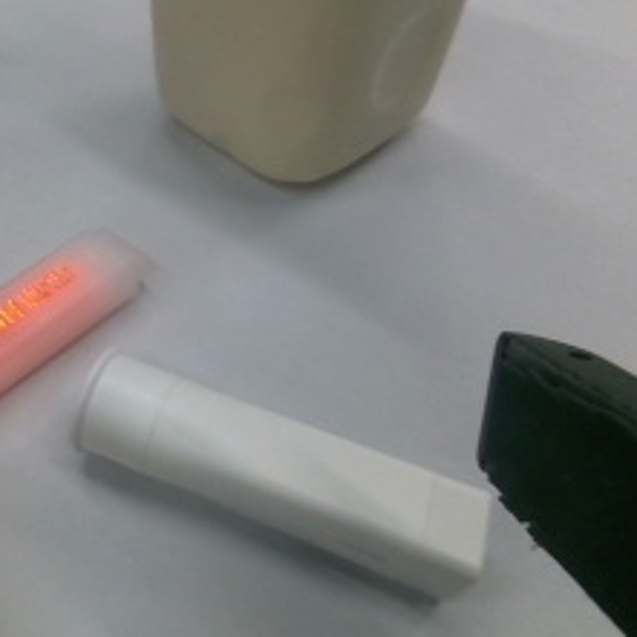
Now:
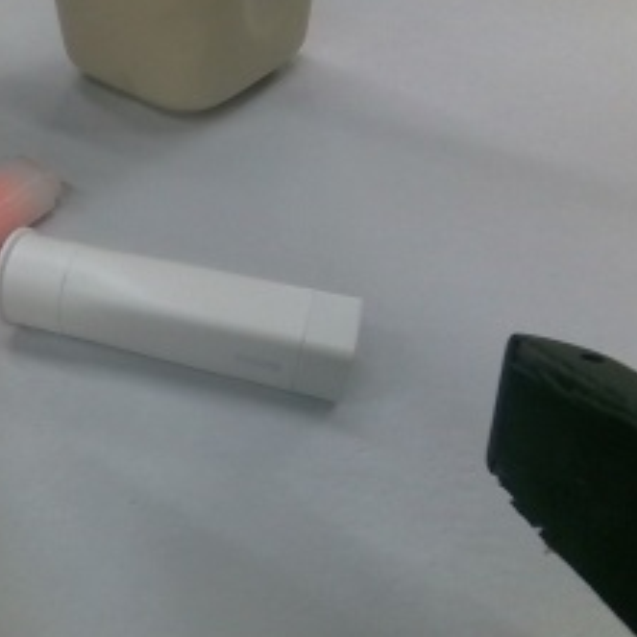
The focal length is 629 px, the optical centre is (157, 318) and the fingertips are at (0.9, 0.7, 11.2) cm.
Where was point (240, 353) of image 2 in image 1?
[343, 538]
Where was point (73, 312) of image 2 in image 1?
[160, 460]
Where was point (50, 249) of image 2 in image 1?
[142, 381]
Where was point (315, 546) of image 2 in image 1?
out of view
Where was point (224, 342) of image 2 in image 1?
[326, 525]
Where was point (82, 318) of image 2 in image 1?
[168, 467]
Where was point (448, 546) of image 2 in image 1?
out of view
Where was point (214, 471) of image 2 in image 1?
out of view
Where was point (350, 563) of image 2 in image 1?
out of view
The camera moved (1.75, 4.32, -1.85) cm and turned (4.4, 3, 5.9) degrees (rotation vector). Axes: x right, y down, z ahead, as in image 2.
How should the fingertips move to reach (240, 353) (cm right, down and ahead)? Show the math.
Same point in image 1: (343, 538)
Lens distortion: small
Without the rotation = (343, 538) rotated by (-4.4, -3, -5.9) degrees = (337, 571)
Parallax in y = 571 - 353 = 218 px
Pixels from centre = 571 - 318 = 253 px
Depth = (focal length × move down - pixels from centre × move ahead) / parallax = (629 × 4.32 - 253 × (-1.85)) / 218 = (2717.28 - (-468.05)) / 218 = 3185.33 / 218 = 14.6 cm
Right of the camera = (x - centre x) × depth / focal length = (240 - 157) × 14.6 / 629 = 1.9 cm
Down from the camera = (y - centre y) × depth / focal length = (353 - 318) × 14.6 / 629 = 0.8 cm
From the fingertips = (right, down, depth) - fingertips = (1.9, 0.8, 14.6) - (0.9, 0.7, 11.2) = (1.0, 0.1, 3.4) cm
Would closing now pinch that exact spot? no
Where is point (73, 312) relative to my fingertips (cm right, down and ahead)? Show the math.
Same point in image 1: (160, 460)
Lens distortion: small
Without the rotation = (160, 460) rotated by (-4.4, -3, -5.9) degrees = (144, 512)
Parallax in y = 512 - 312 = 200 px
Pixels from centre = 512 - 318 = 194 px
Depth = (focal length × move down - pixels from centre × move ahead) / parallax = (629 × 4.32 - 194 × (-1.85)) / 200 = (2717.28 - (-358.9)) / 200 = 3076.18 / 200 = 15.4 cm
Right of the camera = (x - centre x) × depth / focal length = (73 - 157) × 15.4 / 629 = -2.1 cm
Down from the camera = (y - centre y) × depth / focal length = (312 - 318) × 15.4 / 629 = -0.1 cm
From the fingertips = (right, down, depth) - fingertips = (-2.1, -0.1, 15.4) - (0.9, 0.7, 11.2) = (-3.0, -0.8, 4.2) cm
Would closing now pinch that exact spot? no
